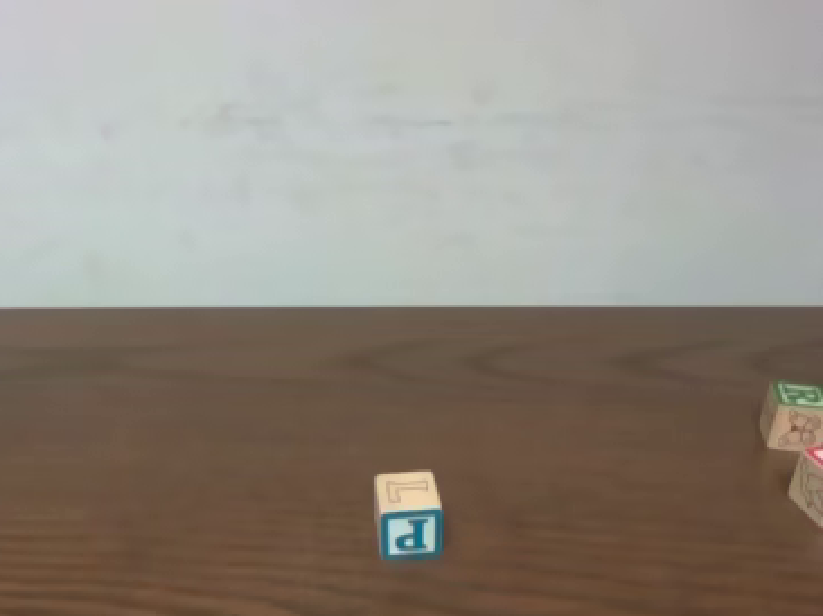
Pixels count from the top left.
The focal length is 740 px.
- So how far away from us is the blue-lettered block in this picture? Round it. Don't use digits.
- Fourteen inches
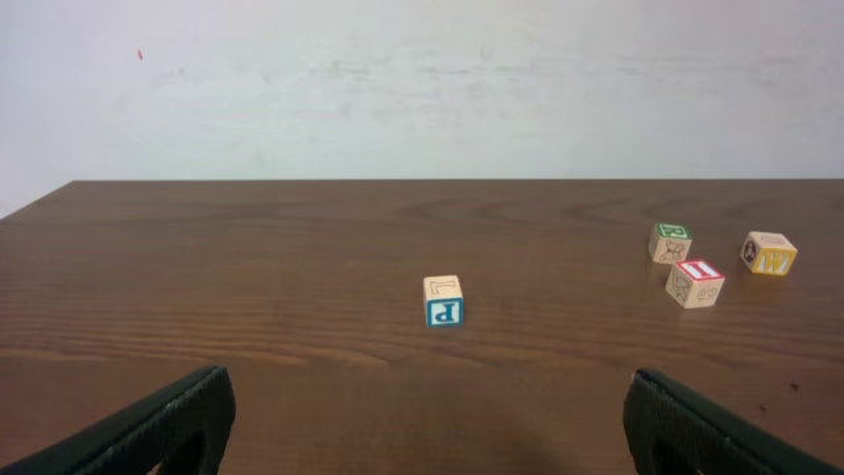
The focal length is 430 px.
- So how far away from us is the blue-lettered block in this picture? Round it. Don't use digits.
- Fourteen inches
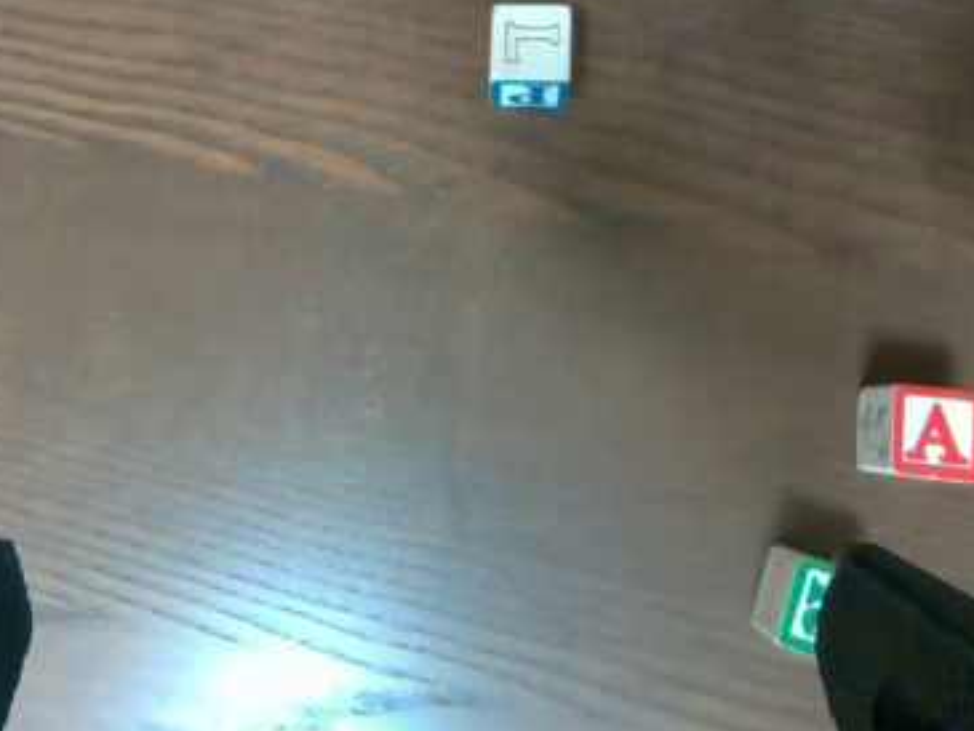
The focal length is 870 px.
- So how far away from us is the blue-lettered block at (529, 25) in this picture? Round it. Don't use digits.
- Thirteen inches
